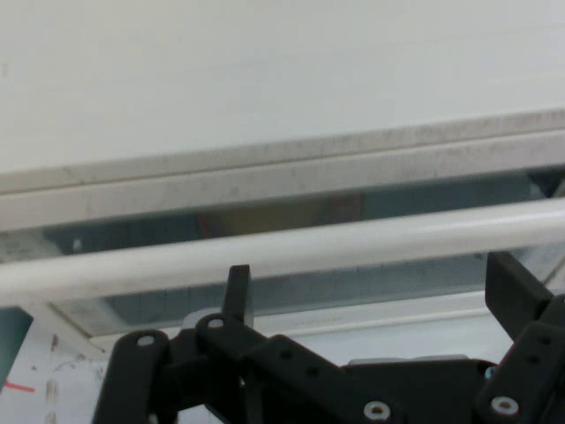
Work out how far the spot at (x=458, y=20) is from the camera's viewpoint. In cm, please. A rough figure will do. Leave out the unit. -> 30
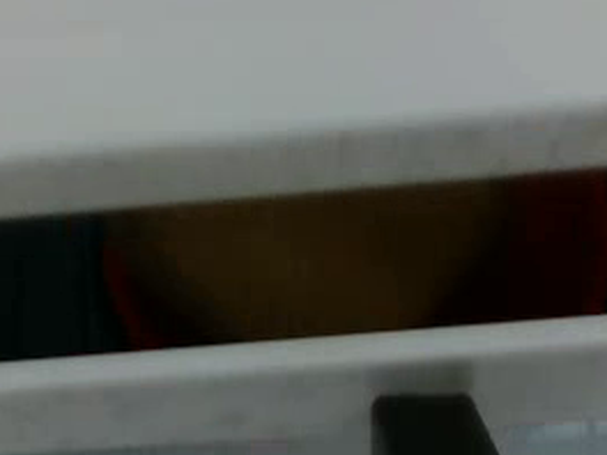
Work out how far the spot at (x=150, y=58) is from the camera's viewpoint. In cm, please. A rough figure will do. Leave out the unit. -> 19
